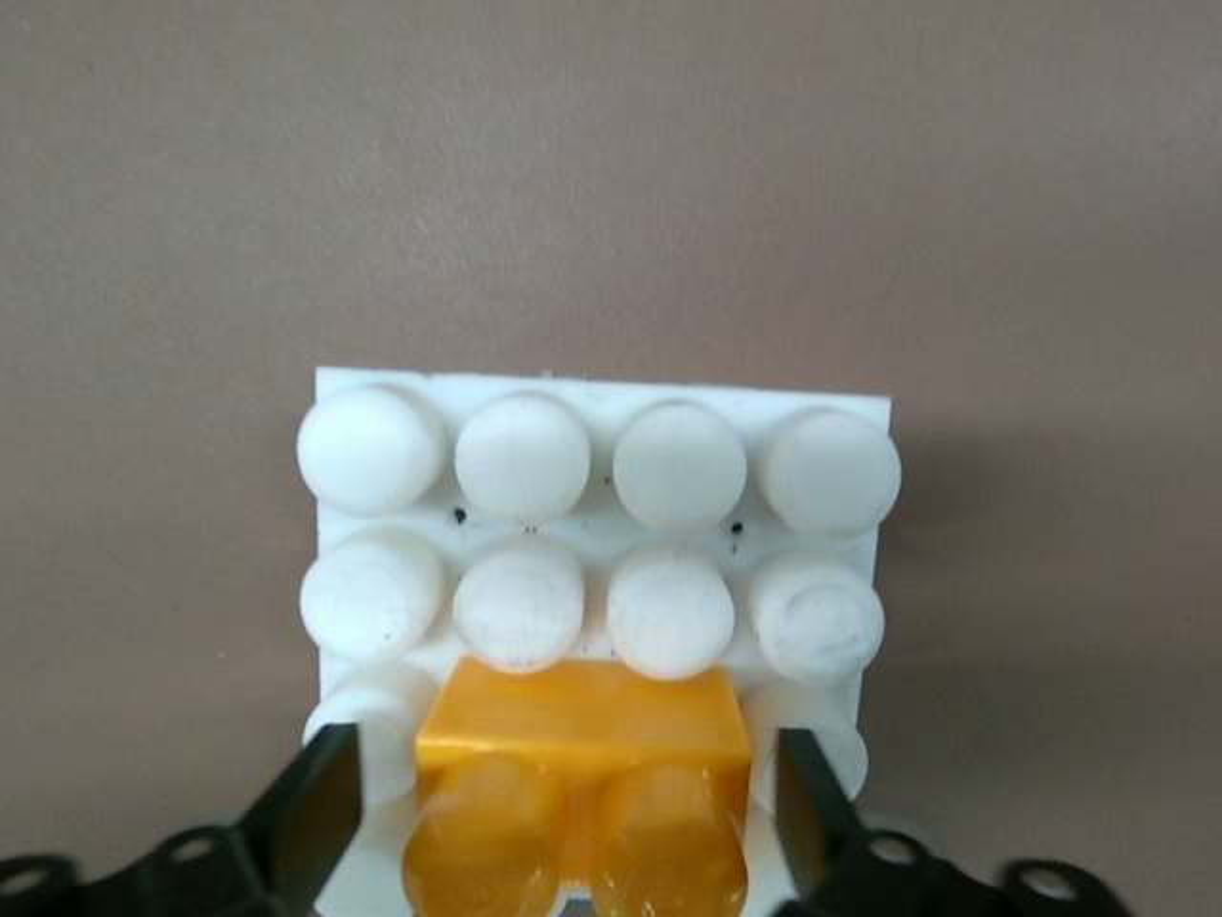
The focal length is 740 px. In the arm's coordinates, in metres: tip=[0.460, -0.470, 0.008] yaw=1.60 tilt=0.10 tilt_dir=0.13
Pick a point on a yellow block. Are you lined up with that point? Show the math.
Yellow block: pixel (587, 774)
Going straight down, the gripper lands at: (570, 746)
Gap right in the picture ≈ 0.004 m
Gap up in the picture ≈ 0.010 m, after correcting for the viewing angle (in raw pixels, the point is below the landing spot)
Picture right, in the arm's axes = (cos(yaw), sin(yaw)) = (cos(1.60), sin(1.60)) = (-0.029, 1.000)
Picture up, in the arm's axes = (-sin(yaw), cos(yaw)) = (-1.000, -0.029)
Move = gap right × picture right + gap up × picture up = 0.004 × (-0.029, 1.000) + 0.010 × (-1.000, -0.029) = (-0.010, 0.004) m
Goal = tip + move = (0.460, -0.470) + (-0.010, 0.004) = (0.450, -0.466) m
Distance to move = √((-0.010)² + 0.004²) = 0.011 m
Lined up (within 0.02 m)? 0.011 < 0.02, so yes
